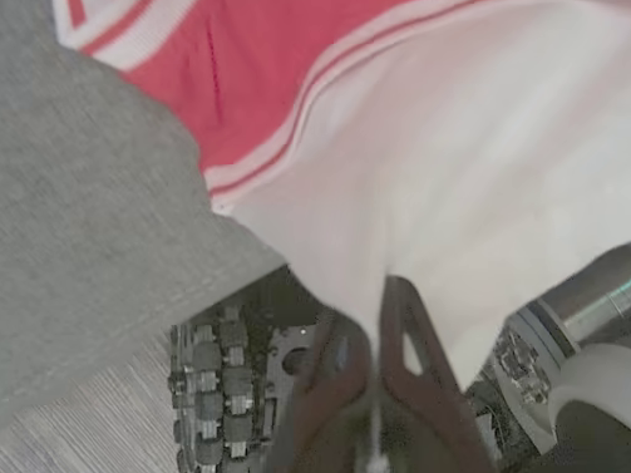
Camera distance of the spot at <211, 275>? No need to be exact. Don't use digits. twenty-four centimetres
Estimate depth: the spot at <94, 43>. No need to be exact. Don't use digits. eighteen centimetres
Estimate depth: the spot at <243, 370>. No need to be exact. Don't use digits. forty-four centimetres
